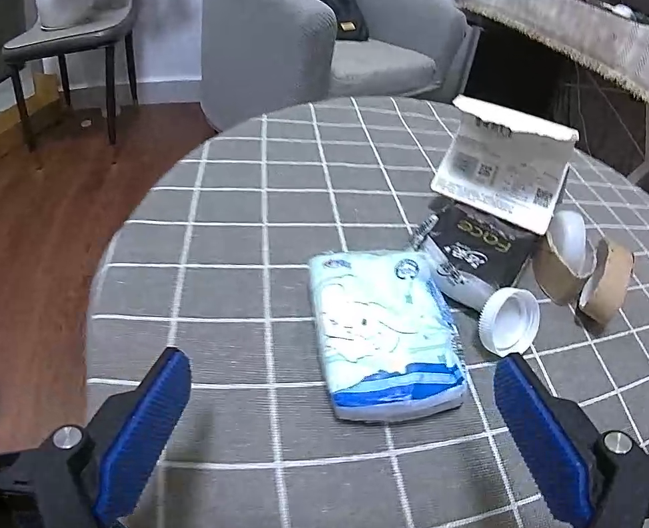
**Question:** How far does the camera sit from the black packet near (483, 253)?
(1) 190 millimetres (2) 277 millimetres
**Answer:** 1

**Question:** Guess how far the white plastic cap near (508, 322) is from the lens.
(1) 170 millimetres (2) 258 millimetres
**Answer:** 1

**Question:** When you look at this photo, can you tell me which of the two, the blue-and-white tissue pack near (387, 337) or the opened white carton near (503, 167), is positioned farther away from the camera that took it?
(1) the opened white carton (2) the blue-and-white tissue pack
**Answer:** 1

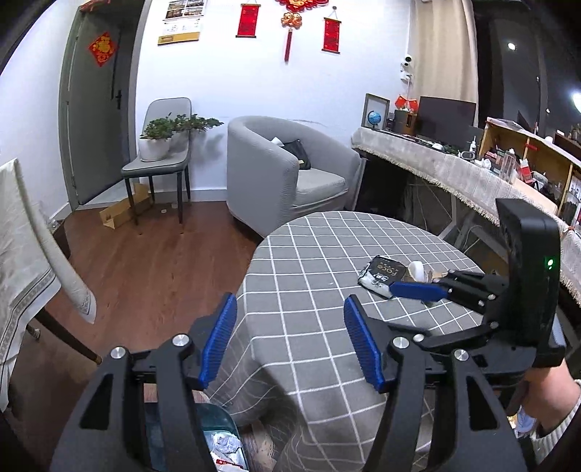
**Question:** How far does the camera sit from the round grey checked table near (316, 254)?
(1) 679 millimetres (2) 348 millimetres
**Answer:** 2

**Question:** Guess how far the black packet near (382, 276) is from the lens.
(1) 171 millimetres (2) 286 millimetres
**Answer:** 2

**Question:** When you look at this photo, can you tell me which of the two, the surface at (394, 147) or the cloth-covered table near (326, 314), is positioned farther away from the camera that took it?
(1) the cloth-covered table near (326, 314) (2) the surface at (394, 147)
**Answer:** 2

